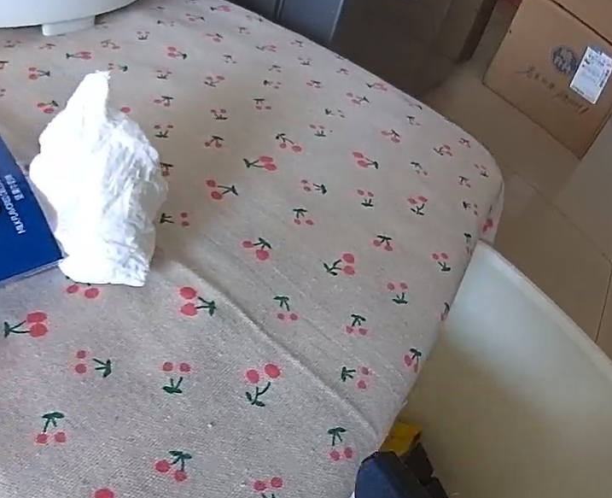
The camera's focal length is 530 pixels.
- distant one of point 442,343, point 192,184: Point 442,343.
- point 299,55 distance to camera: 15.3 inches.
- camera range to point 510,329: 15.7 inches.
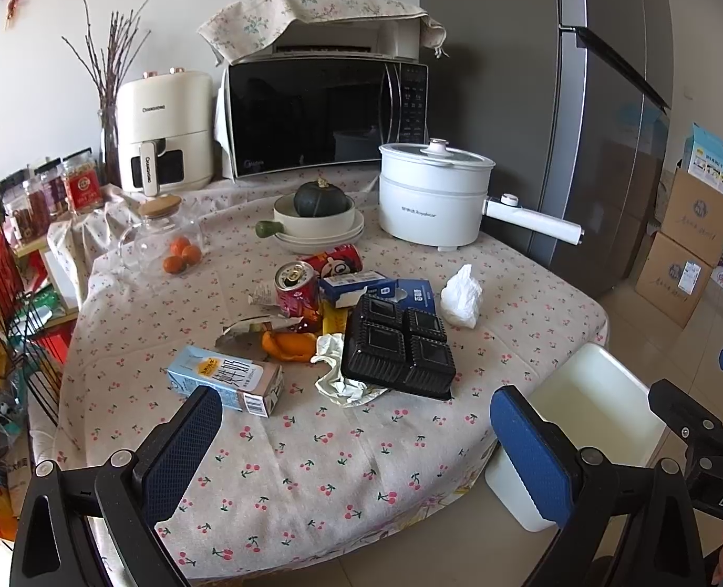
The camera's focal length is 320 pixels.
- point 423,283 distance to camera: 18.1 inches.
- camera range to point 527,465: 3.1 inches.
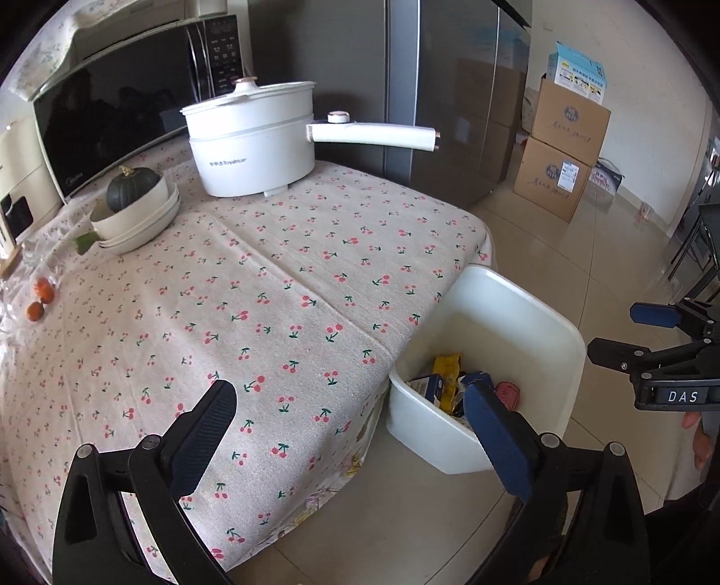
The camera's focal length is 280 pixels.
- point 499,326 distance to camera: 15.3 inches.
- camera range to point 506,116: 29.7 inches.
